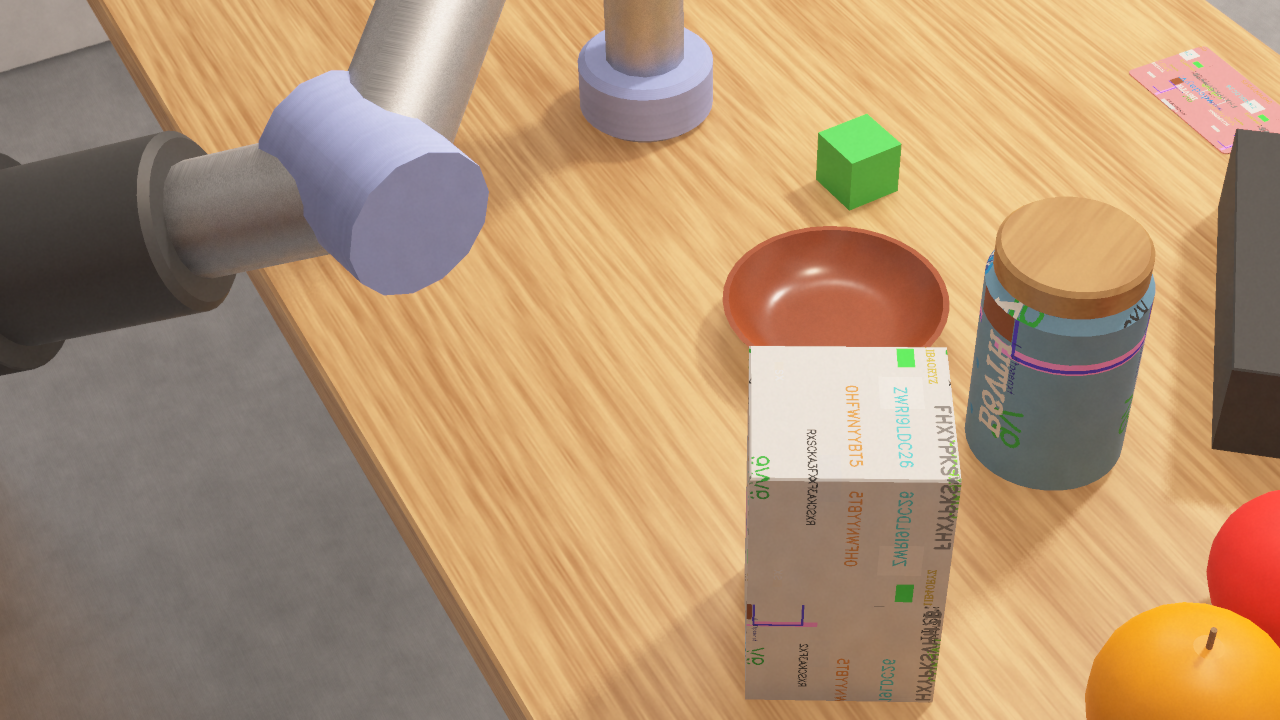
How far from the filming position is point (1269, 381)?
84.3 centimetres

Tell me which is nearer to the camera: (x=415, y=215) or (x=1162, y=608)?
(x=415, y=215)

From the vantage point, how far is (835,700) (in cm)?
78.2

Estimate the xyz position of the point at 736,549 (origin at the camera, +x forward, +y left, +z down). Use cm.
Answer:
(84.2, -4.2, 8.2)

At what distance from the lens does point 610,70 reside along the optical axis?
1042mm

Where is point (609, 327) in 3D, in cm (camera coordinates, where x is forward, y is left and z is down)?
(94.7, 1.5, -1.6)

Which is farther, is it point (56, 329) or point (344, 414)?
point (344, 414)

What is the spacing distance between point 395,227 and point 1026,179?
0.473m

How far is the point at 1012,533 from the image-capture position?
84.5 cm

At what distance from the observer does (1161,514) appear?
85.1 cm

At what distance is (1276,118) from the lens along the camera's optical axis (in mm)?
1053

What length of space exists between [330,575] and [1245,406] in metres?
1.369

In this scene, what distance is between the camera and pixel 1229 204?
3.109ft

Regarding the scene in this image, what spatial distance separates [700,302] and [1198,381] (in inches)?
9.46

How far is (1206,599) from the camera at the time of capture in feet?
2.678

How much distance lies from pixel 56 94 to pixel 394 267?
2.210 m

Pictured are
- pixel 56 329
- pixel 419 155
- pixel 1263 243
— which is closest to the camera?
pixel 419 155
